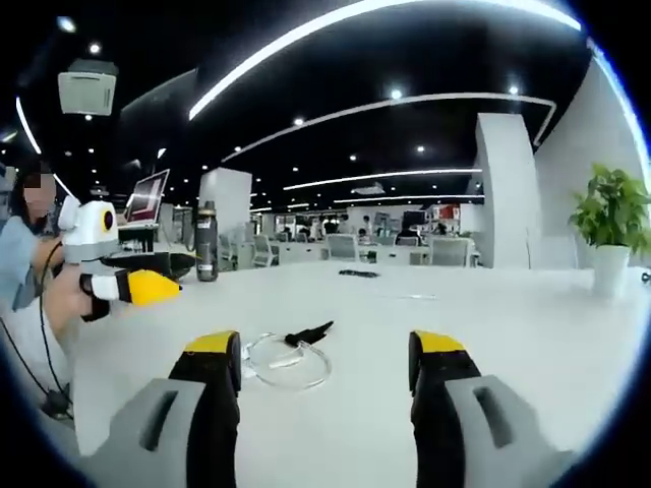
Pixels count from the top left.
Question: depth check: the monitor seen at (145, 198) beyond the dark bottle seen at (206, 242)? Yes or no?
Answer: yes

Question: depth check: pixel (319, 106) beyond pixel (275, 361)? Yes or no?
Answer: yes

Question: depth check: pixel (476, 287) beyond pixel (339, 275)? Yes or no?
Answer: no

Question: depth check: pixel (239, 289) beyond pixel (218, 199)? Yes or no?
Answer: no

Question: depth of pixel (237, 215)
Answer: about 456.9 centimetres

